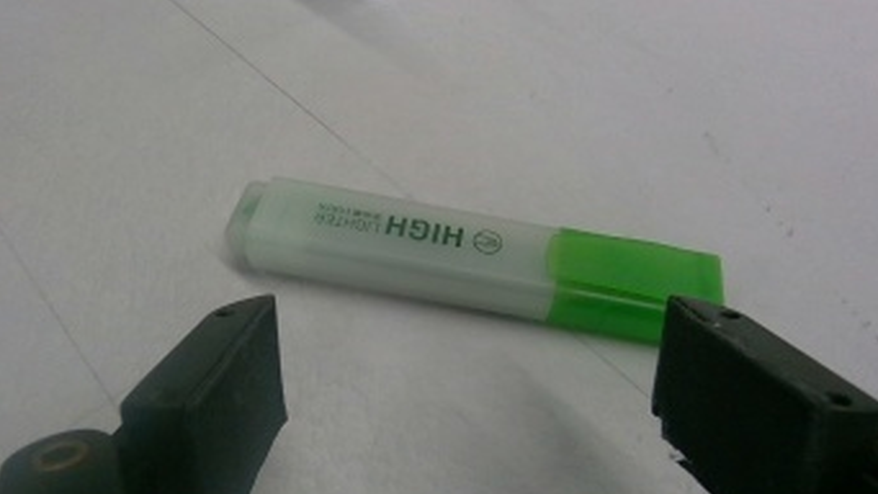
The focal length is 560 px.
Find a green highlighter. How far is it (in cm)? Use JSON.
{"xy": [570, 279], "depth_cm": 13.3}
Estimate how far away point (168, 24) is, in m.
0.202
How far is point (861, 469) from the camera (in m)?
0.066
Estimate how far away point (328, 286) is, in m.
0.145
